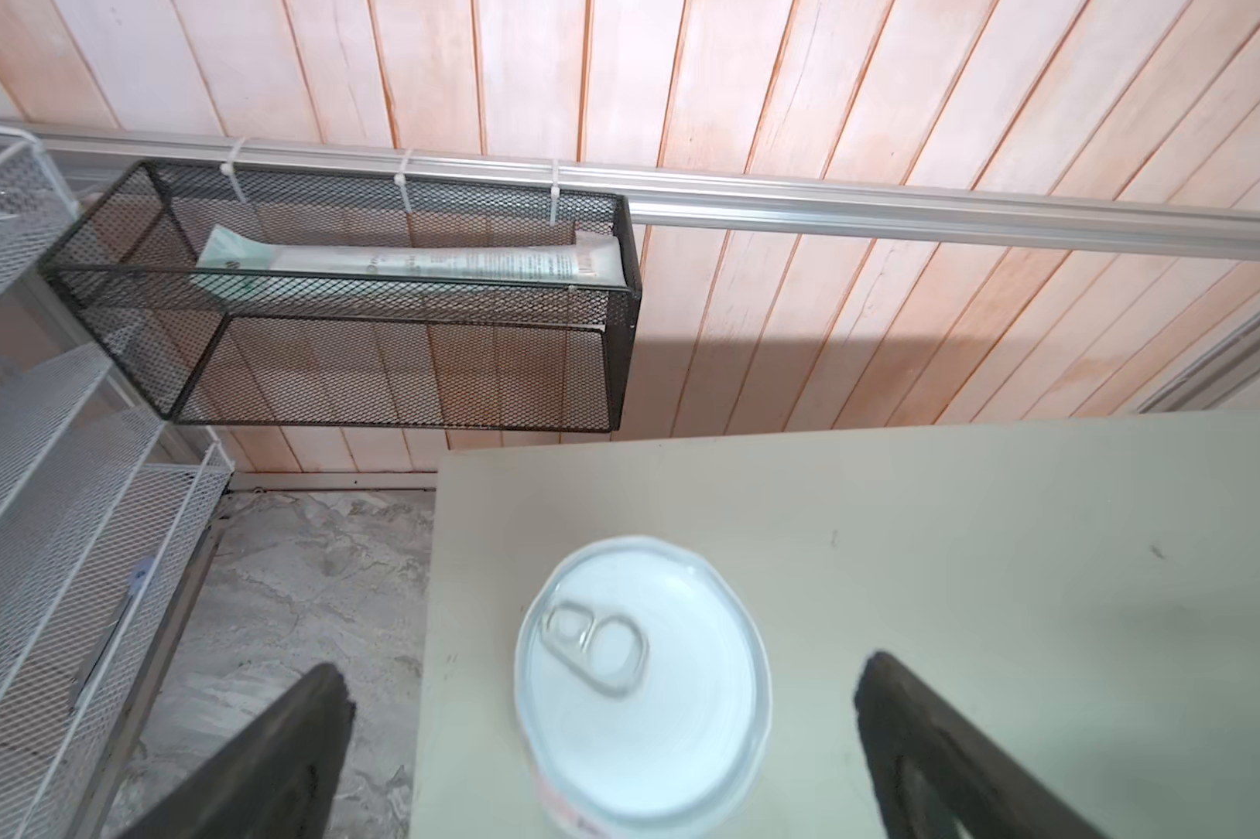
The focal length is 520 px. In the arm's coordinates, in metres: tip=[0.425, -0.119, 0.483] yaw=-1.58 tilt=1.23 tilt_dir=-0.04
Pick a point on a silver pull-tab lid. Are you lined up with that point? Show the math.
Silver pull-tab lid: at (641, 682)
Where the gripper would land if it went straight down: (578, 764)
Error right in the image: about 0.018 m
Error up in the image: about 0.018 m
Image right, in the arm's axes = (cos(yaw), sin(yaw)) = (cos(-1.58), sin(-1.58)) = (-0.009, -1.000)
Image up, in the arm's axes = (-sin(yaw), cos(yaw)) = (1.000, -0.009)
Move = error right * image right + error up * image up = 0.018 * (-0.009, -1.000) + 0.018 * (1.000, -0.009) = (0.018, -0.018) m
Goal = tip + move = (0.425, -0.119) + (0.018, -0.018) = (0.443, -0.137) m
Distance to move = sqrt(0.018^2 + (-0.018)^2) = 0.025 m
Lined up (within 0.02 m)? 0.025 >= 0.02, so no
